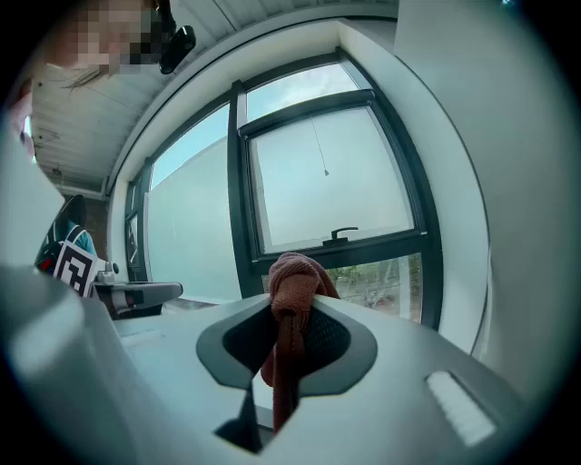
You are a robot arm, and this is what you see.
Between point [175, 216] and point [315, 229], the nearer to the camera turns out to be point [315, 229].
Between point [174, 277] and point [241, 168], the nearer to the camera turns out to be point [241, 168].
Between point [206, 162] and point [242, 228], the nearer to the camera turns out to be point [242, 228].
The distance from the camera to point [320, 122] is 27.6 inches.
Going straight from point [242, 228] to point [241, 168] covers 13.9 inches.
